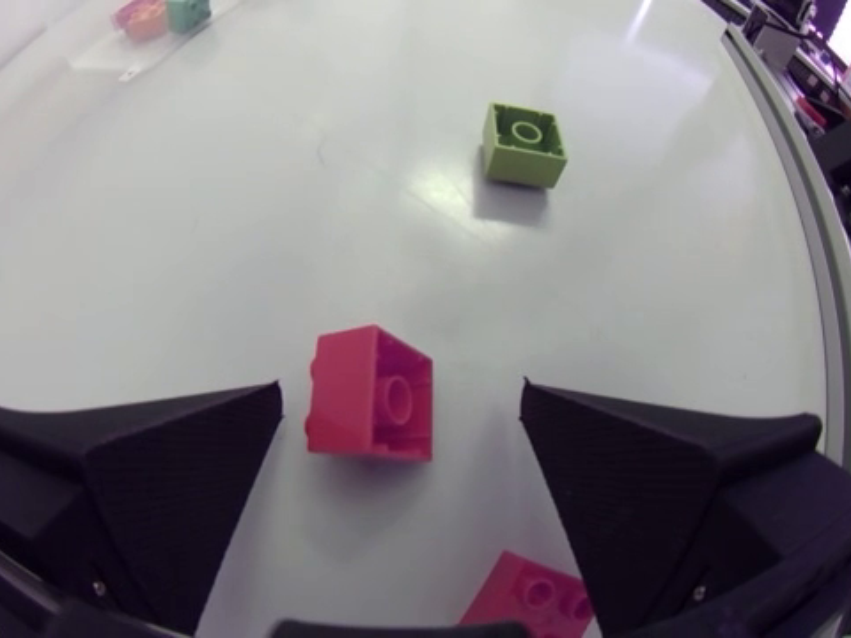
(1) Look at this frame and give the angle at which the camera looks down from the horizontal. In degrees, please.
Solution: 66 degrees
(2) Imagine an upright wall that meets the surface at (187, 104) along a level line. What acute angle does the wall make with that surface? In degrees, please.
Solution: 90 degrees
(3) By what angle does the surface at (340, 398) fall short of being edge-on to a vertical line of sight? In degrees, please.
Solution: 64 degrees
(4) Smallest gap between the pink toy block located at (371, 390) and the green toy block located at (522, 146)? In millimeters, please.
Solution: 88 millimetres
